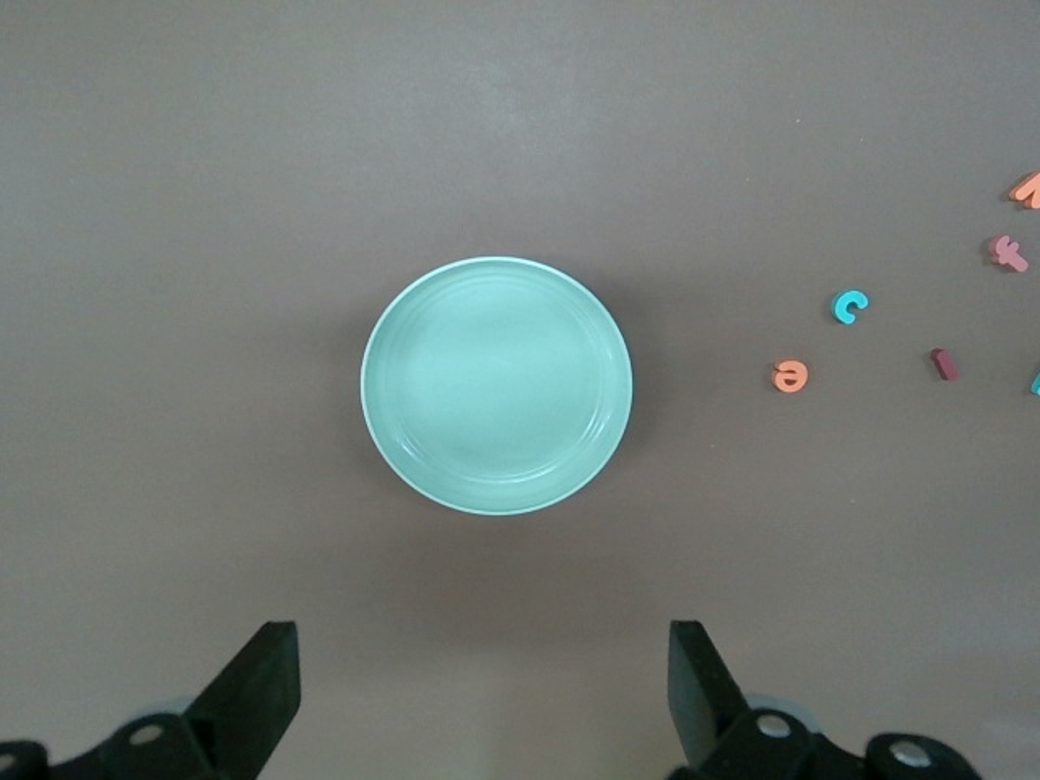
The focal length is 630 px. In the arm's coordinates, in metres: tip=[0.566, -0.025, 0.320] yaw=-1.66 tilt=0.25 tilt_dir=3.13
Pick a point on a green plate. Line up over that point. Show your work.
Green plate: pixel (496, 369)
Where the gripper would land: (500, 336)
Gap right in the picture: about -0.005 m
Gap up in the picture: about -0.025 m
Picture right, in the arm's axes = (cos(yaw), sin(yaw)) = (cos(-1.66), sin(-1.66)) = (-0.089, -0.996)
Picture up, in the arm's axes = (-sin(yaw), cos(yaw)) = (0.996, -0.089)
Move = gap right * picture right + gap up * picture up = -0.005 * (-0.089, -0.996) + (-0.025) * (0.996, -0.089) = (-0.024, 0.007) m
New position = tip + move = (0.566, -0.025) + (-0.024, 0.007) = (0.542, -0.018) m
Distance to move = sqrt((-0.024)^2 + 0.007^2) = 0.025 m
Already lined up (within 0.02 m)? 0.025 >= 0.02, so no
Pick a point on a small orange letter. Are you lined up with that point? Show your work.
Small orange letter: pixel (792, 372)
Where the gripper would land: (500, 336)
Gap right in the picture: about 0.223 m
Gap up in the picture: about -0.034 m
Picture right, in the arm's axes = (cos(yaw), sin(yaw)) = (cos(-1.66), sin(-1.66)) = (-0.089, -0.996)
Picture up, in the arm's axes = (-sin(yaw), cos(yaw)) = (0.996, -0.089)
Move = gap right * picture right + gap up * picture up = 0.223 * (-0.089, -0.996) + (-0.034) * (0.996, -0.089) = (-0.054, -0.219) m
New position = tip + move = (0.566, -0.025) + (-0.054, -0.219) = (0.512, -0.244) m
Distance to move = sqrt((-0.054)^2 + (-0.219)^2) = 0.226 m
Lined up (within 0.02 m)? 0.226 >= 0.02, so no
